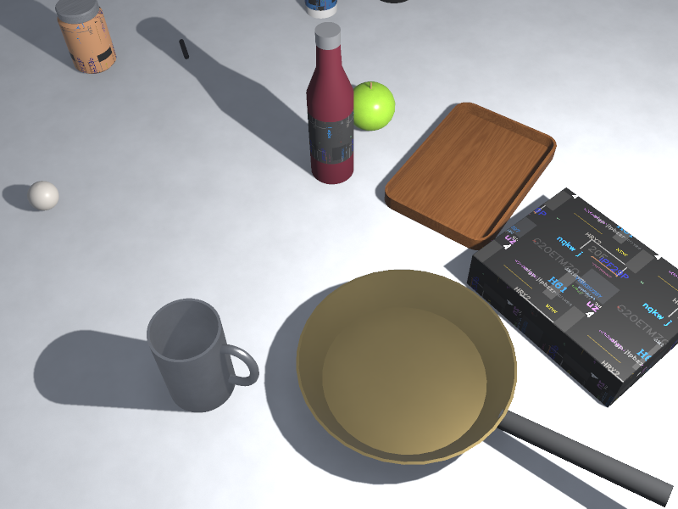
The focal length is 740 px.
- What distance separates the ball seen at (42, 195) from the camera? Reply in plain English.
- The ball seen at (42, 195) appears at a camera distance of 977 millimetres.
- What distance separates the mug seen at (190, 338) from the camera? Reply in plain English.
- The mug seen at (190, 338) appears at a camera distance of 833 millimetres.
- What distance separates the pan seen at (426, 377) from the camera? Reply in plain English.
- The pan seen at (426, 377) appears at a camera distance of 839 millimetres.
- What distance separates the spot at (472, 389) from the camera? Reply in plain English.
- The spot at (472, 389) appears at a camera distance of 829 millimetres.
- What distance separates the jar seen at (86, 35) from the camera? Reply in plain English.
- The jar seen at (86, 35) appears at a camera distance of 1115 millimetres.
- What distance separates the spot at (234, 311) from the camera? Reply in plain English.
- The spot at (234, 311) appears at a camera distance of 902 millimetres.
- Is it the case that the spot at (486, 166) is closer to the camera than the spot at (323, 368)?
- No
